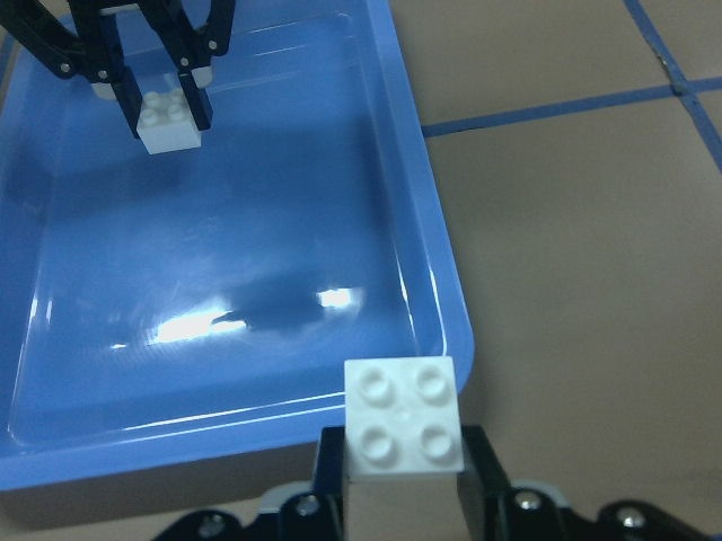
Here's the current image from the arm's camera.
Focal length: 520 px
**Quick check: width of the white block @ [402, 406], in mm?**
Around 30mm, I'd say.

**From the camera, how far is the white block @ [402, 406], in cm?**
Depth: 14.4cm.

